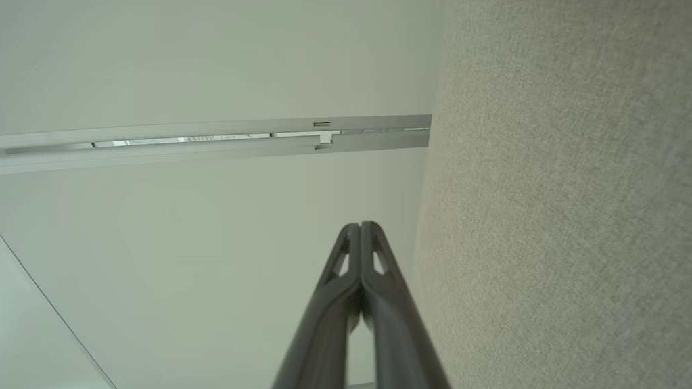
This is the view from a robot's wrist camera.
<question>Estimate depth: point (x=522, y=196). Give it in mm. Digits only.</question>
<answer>205</answer>
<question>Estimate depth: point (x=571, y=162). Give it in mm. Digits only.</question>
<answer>165</answer>
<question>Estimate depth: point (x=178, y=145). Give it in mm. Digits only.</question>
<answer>566</answer>
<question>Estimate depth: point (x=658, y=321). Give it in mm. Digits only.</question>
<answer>121</answer>
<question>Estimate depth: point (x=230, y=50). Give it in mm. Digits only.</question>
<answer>513</answer>
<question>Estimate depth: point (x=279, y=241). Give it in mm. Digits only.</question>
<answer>677</answer>
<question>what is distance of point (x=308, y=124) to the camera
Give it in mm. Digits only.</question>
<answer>573</answer>
